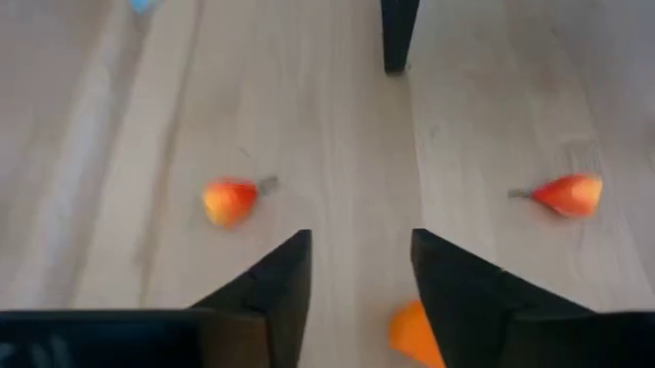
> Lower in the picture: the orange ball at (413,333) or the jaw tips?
the orange ball at (413,333)
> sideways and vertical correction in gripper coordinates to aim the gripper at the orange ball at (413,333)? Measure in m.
right 0.034 / down 0.079
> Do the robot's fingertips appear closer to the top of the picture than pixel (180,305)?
yes
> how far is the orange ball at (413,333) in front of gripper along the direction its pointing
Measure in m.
0.040
